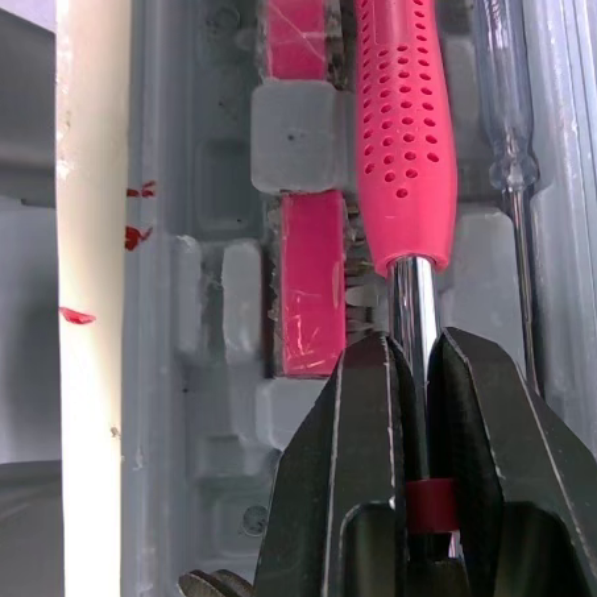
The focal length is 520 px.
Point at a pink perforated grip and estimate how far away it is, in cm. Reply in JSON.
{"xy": [406, 139], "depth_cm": 11.1}
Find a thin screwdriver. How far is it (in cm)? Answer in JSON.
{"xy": [500, 52], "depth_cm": 14.1}
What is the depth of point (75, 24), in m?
0.157
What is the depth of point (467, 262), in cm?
13.3
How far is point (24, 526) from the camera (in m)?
0.248
